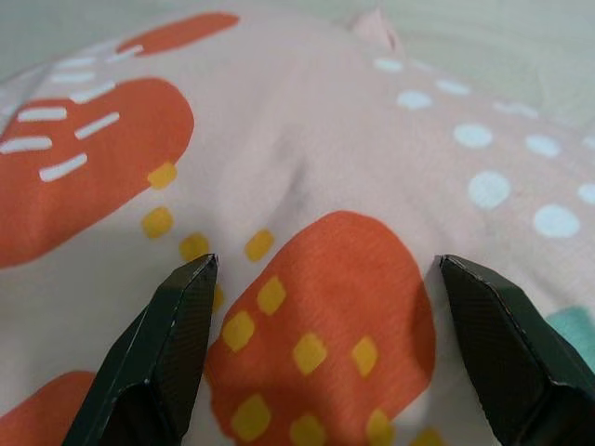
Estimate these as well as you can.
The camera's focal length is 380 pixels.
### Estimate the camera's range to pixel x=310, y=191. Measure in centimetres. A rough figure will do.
Close to 11 cm.

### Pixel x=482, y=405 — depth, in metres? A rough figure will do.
Somewhere near 0.08 m.

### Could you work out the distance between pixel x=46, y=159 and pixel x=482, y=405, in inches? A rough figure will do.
Straight line: 6 in.

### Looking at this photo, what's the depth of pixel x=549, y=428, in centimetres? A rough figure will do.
Close to 7 cm.

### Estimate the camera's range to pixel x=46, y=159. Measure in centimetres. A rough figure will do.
About 13 cm.

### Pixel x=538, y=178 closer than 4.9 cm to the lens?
No.

